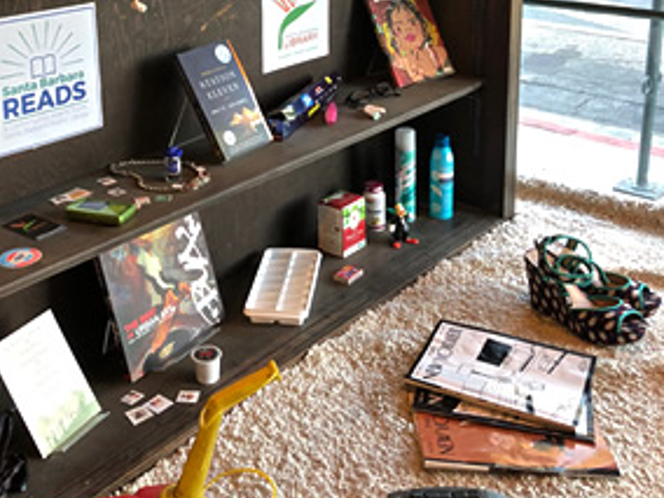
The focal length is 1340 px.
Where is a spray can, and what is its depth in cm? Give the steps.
Location: (405, 171)
Opposite edges: (405, 129), (410, 220)
Size in pixels = √((410 - 405)² + (220 - 129)²) = 91 px
Actual size ≈ 17.6 cm
Depth = focal length × actual size / size in pixels = 1340 × 17.6 / 91 = 259.2 cm
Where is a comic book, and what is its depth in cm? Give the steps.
Location: (162, 293)
Opposite edges: (136, 379), (176, 220)
Size in pixels = √((176 - 136)² + (379 - 220)²) = 164 px
Actual size ≈ 26.3 cm
Depth = focal length × actual size / size in pixels = 1340 × 26.3 / 164 = 214.9 cm
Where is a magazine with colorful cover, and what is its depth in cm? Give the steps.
Location: (508, 450)
Opposite edges: (417, 438), (616, 461)
Size in pixels = √((616 - 417)² + (461 - 438)²) = 200 px
Actual size ≈ 28.7 cm
Depth = focal length × actual size / size in pixels = 1340 × 28.7 / 200 = 192.3 cm
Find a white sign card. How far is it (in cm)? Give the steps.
Location: (40, 78)
Opposite edges: (15, 153), (64, 8)
Size in pixels = √((64 - 15)² + (153 - 8)²) = 153 px
Actual size ≈ 23.0 cm
Depth = focal length × actual size / size in pixels = 1340 × 23.0 / 153 = 201.4 cm
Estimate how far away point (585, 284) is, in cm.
225.8
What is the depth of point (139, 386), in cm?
205.6
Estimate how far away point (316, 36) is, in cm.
250.2
